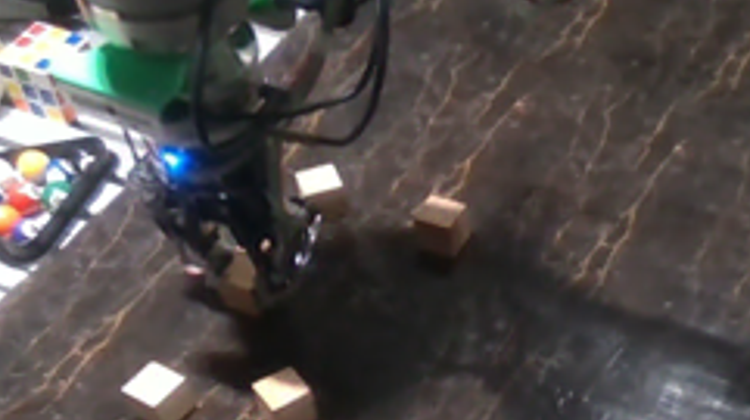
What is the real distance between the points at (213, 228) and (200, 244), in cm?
1.7
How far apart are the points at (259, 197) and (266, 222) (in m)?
0.047
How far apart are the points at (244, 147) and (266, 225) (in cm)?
8.6
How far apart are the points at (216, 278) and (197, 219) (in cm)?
7.2
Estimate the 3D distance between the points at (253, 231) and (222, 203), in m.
0.040
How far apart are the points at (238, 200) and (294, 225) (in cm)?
4.2
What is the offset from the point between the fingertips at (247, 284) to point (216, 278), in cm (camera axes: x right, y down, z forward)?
-2.1, -0.4, -0.5
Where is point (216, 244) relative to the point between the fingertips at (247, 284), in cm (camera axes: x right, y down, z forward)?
-1.8, -2.8, -2.0
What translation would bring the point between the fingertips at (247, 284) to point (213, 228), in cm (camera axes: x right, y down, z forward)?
-1.8, -3.8, -2.7
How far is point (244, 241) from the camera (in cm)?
97.7
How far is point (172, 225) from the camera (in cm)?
101.1
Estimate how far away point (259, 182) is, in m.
0.946
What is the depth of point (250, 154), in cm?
92.5
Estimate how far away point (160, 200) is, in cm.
99.8
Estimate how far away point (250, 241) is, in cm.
98.1
